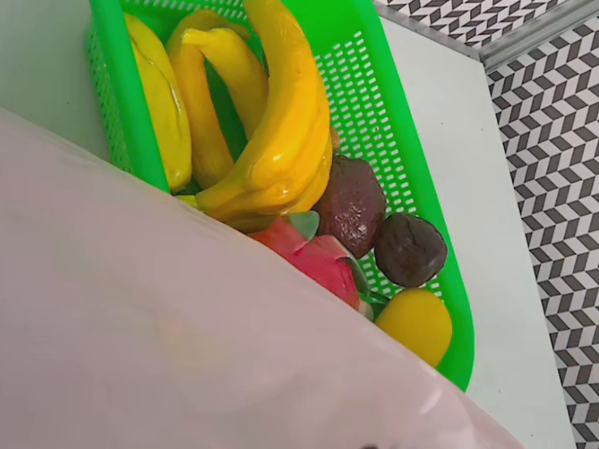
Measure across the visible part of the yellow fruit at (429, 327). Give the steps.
Physical size ≈ 5.5 cm
Edges: (392, 300), (451, 343)
Apparent size = √((451 - 392)² + (343 - 300)²) = 73 px
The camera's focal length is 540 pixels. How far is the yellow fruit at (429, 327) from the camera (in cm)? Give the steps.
Depth = focal length × physical size / apparent size = 540 × 5.5 / 73 = 40.7 cm
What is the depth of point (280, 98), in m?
0.371
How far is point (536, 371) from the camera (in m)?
0.714
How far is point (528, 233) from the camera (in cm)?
86.9
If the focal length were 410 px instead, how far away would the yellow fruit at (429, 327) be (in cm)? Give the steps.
Depth = focal length × physical size / apparent size = 410 × 5.5 / 73 = 30.9 cm
